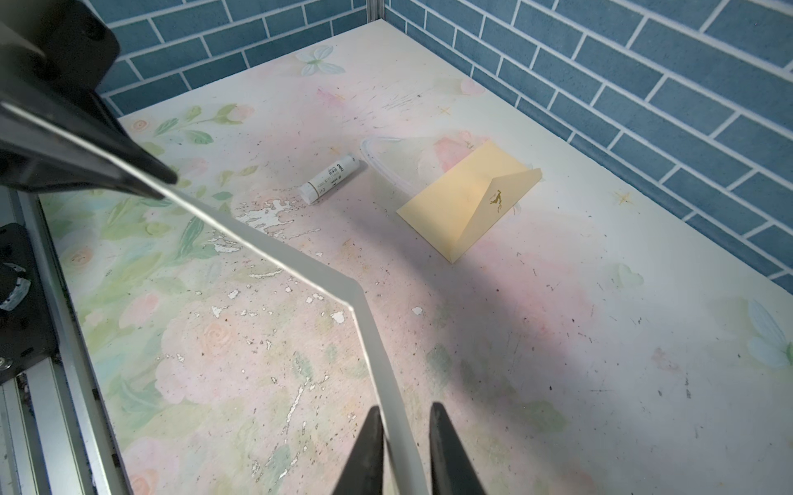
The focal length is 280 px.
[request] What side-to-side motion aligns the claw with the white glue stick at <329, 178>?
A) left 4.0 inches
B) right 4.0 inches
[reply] A
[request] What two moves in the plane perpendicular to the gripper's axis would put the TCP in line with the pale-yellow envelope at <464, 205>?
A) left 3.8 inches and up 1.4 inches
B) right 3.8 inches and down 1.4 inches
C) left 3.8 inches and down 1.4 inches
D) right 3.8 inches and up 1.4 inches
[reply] B
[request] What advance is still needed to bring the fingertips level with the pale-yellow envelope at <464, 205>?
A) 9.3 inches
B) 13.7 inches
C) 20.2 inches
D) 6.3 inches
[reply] B
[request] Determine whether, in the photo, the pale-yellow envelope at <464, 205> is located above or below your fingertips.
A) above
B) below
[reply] A
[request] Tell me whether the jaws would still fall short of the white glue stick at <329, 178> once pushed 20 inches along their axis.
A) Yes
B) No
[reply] B
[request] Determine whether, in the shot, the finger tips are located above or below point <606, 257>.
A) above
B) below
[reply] B
